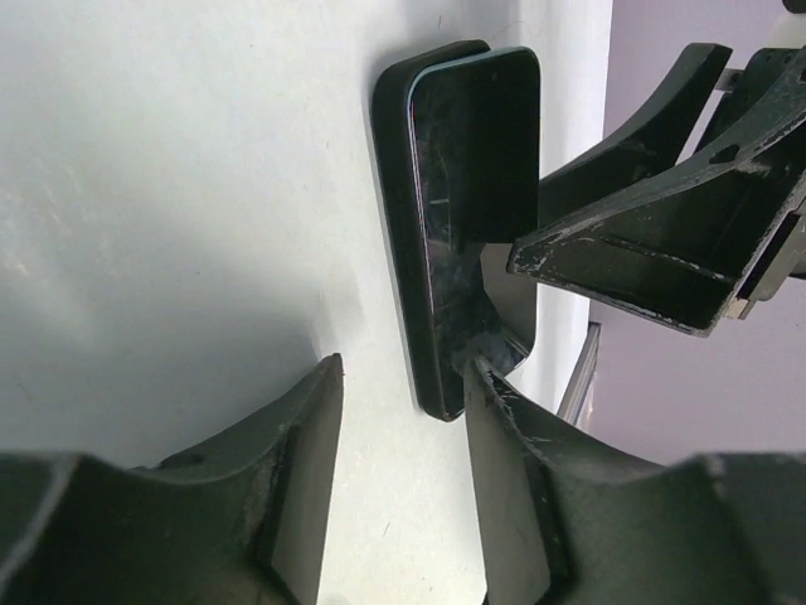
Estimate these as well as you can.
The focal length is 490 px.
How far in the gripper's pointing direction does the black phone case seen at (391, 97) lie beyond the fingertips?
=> 65 mm ahead.
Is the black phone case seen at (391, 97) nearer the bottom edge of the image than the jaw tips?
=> No.
